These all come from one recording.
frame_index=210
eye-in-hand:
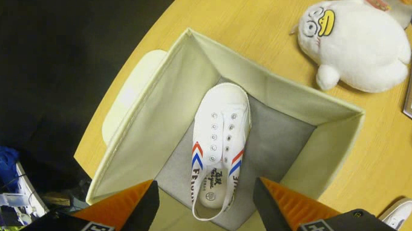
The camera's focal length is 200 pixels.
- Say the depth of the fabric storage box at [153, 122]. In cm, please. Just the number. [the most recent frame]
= 22.5
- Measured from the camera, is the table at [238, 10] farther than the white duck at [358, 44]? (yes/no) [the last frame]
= Yes
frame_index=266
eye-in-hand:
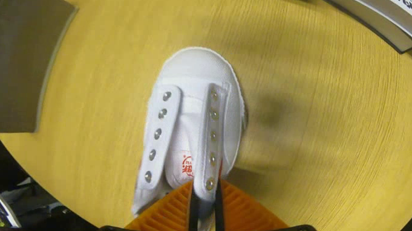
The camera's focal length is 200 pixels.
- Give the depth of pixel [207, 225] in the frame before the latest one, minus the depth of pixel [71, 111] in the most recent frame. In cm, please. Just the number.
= 3.9
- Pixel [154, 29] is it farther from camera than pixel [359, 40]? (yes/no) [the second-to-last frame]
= Yes
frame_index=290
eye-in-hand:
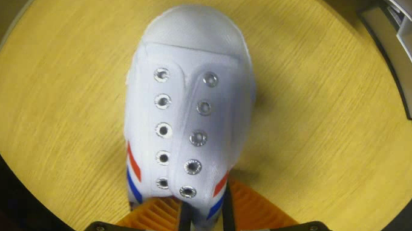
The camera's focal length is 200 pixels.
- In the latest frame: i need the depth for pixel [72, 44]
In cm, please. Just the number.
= 16.0
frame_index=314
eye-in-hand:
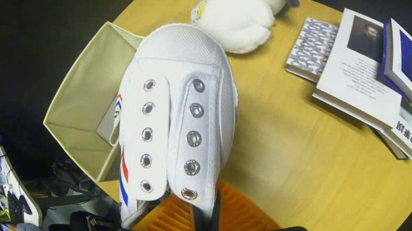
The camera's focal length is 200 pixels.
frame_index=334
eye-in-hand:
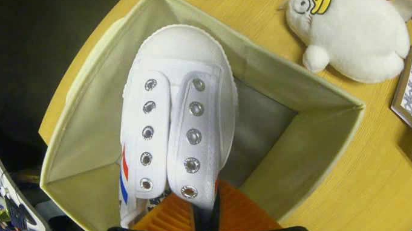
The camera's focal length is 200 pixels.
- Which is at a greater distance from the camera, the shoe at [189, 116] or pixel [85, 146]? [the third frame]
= pixel [85, 146]
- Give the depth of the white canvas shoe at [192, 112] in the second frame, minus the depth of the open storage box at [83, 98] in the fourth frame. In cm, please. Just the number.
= -22.0
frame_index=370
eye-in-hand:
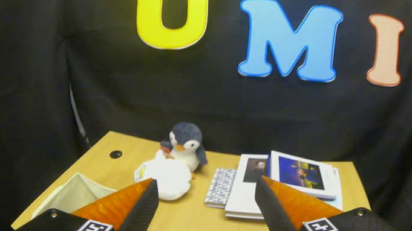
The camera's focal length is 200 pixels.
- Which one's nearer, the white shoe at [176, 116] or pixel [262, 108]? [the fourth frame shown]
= white shoe at [176, 116]
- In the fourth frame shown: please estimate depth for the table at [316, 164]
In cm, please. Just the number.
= 33.7
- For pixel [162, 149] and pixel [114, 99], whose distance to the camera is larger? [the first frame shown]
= pixel [114, 99]
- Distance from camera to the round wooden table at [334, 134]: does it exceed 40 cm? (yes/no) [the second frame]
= No
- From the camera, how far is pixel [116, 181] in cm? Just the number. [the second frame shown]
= 22.2
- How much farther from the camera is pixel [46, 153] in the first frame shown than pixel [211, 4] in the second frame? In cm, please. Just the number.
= 50.6
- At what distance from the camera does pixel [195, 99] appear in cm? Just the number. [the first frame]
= 29.0
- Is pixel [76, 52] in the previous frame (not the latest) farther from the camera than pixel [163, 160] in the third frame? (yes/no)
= Yes
